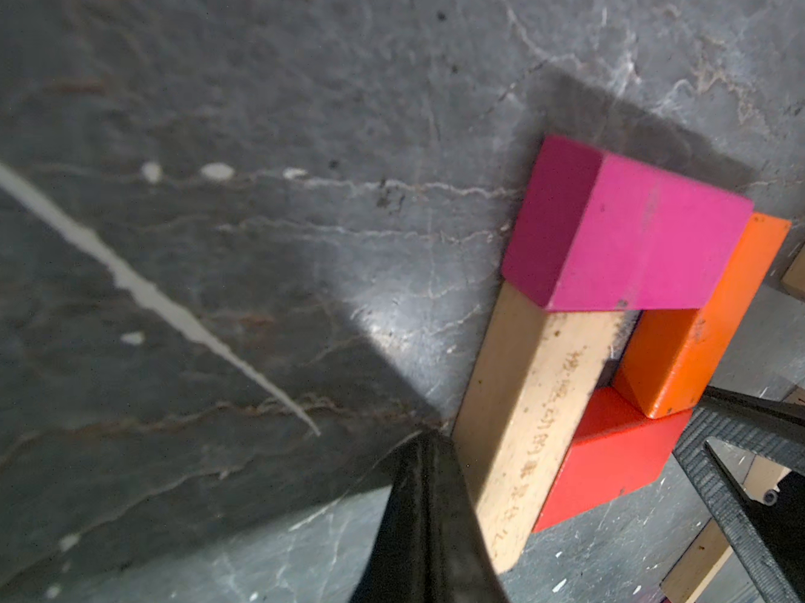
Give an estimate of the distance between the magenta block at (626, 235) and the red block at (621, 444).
0.066 m
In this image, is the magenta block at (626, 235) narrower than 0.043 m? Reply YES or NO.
YES
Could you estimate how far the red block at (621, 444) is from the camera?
0.112 m
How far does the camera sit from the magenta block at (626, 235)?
0.076 m
